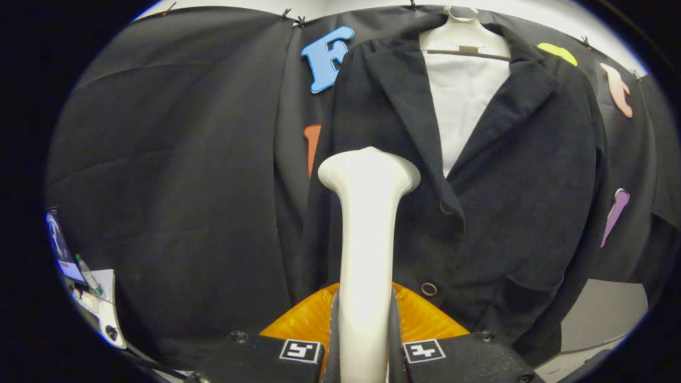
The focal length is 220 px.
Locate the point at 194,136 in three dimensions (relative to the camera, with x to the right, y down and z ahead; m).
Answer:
(-0.549, -0.233, 0.636)

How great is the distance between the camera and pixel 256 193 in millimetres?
839

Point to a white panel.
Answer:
(463, 105)

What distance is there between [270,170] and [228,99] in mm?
391

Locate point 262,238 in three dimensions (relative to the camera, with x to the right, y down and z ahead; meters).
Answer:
(-0.340, 0.225, 0.873)

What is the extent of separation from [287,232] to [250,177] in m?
0.32

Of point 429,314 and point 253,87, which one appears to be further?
point 253,87

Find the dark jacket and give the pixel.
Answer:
(510, 175)

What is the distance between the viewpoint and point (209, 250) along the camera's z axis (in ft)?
2.37

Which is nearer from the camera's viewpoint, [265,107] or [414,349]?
[414,349]

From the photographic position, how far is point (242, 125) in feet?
2.48

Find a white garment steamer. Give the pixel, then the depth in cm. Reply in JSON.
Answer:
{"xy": [365, 256], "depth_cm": 11.7}

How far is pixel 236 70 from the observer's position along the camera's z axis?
673mm

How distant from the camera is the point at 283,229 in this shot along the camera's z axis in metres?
0.92

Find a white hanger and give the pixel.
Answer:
[464,35]

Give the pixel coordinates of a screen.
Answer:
[57,236]

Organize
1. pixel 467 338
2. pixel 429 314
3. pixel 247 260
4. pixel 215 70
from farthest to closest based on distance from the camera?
pixel 247 260
pixel 215 70
pixel 429 314
pixel 467 338

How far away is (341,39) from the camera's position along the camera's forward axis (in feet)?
2.40

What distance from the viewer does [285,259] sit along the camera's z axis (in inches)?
37.60

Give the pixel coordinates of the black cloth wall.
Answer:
(180, 175)

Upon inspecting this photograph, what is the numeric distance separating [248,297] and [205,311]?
0.26 m

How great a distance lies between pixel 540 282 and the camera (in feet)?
0.41

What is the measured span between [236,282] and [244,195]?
445 mm
